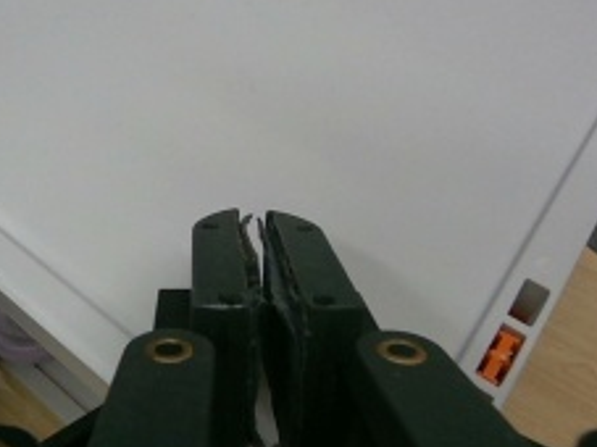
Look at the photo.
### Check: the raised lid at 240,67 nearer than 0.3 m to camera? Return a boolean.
true

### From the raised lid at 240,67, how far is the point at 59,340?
82 mm

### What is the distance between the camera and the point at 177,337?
68 mm

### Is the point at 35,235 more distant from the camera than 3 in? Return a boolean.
true

